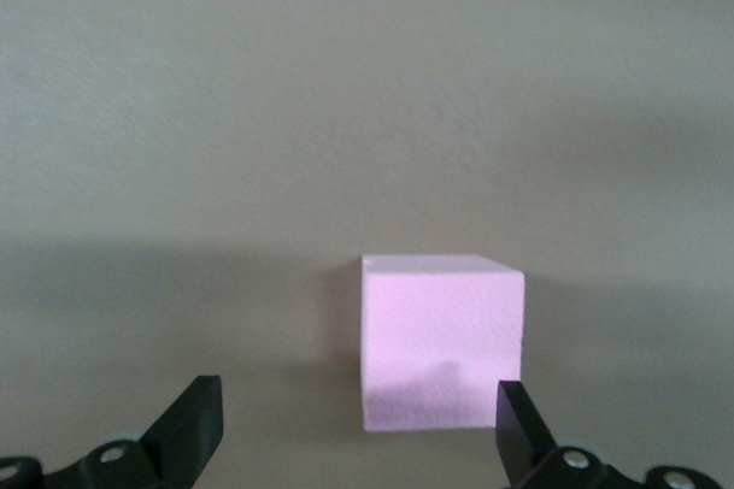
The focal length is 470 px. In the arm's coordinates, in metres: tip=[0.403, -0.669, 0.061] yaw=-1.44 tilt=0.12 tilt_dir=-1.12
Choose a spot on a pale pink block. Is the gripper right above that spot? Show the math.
Pale pink block: at (440, 314)
Spot straight below the gripper: (359, 398)
Error right in the image ~ 0.030 m
Error up in the image ~ 0.029 m
Image right, in the arm's axes = (cos(yaw), sin(yaw)) = (cos(-1.44), sin(-1.44)) = (0.130, -0.991)
Image up, in the arm's axes = (-sin(yaw), cos(yaw)) = (0.991, 0.130)
Move = error right * image right + error up * image up = 0.030 * (0.130, -0.991) + 0.029 * (0.991, 0.130) = (0.033, -0.026) m
Target = tip + move = (0.403, -0.669) + (0.033, -0.026) = (0.436, -0.695) m
Distance to move = sqrt(0.033**2 + (-0.026)**2) = 0.042 m
Lined up (within 0.02 m)? 0.042 >= 0.02, so no
